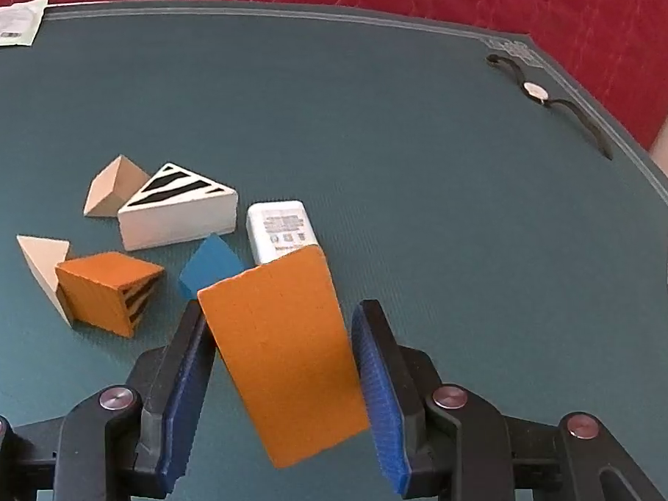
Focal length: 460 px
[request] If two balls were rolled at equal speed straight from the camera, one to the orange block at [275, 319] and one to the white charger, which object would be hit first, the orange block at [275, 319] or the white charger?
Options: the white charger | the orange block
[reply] the orange block
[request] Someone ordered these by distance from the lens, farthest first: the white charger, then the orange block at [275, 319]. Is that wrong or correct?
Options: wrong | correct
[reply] correct
